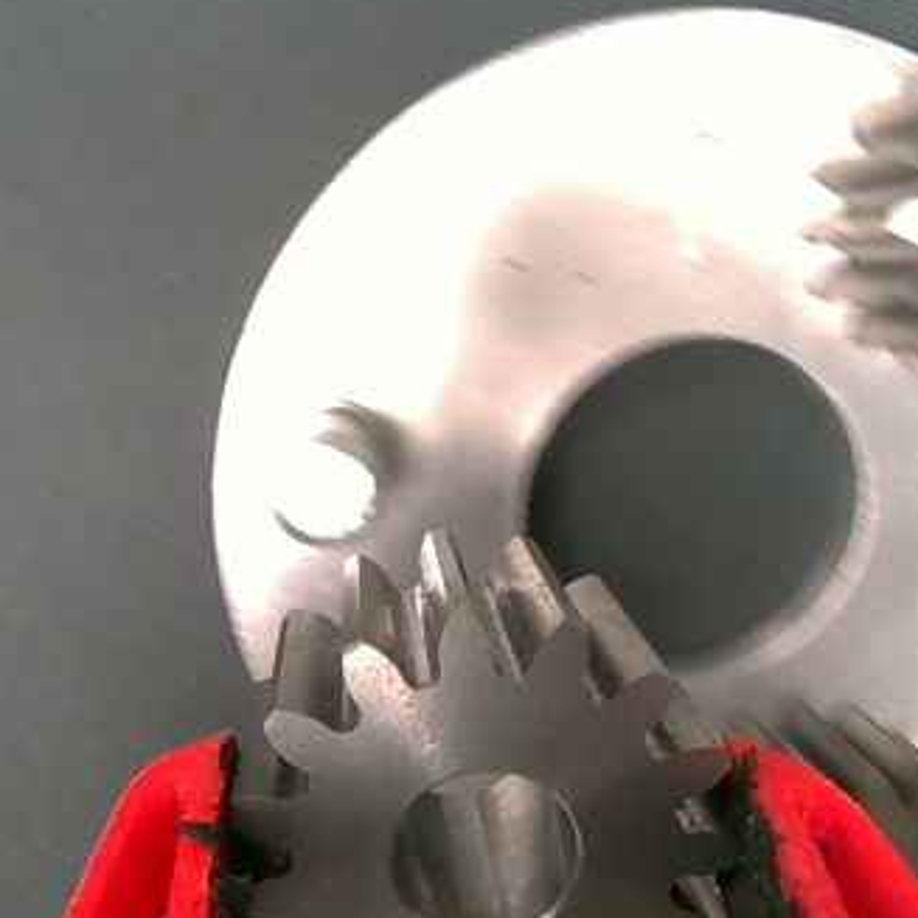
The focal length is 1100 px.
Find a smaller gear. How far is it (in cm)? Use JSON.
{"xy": [478, 821], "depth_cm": 9.7}
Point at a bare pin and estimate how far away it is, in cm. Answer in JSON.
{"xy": [349, 464], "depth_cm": 15.8}
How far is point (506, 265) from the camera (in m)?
0.16
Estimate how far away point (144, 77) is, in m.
0.16
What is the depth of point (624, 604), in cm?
17.3
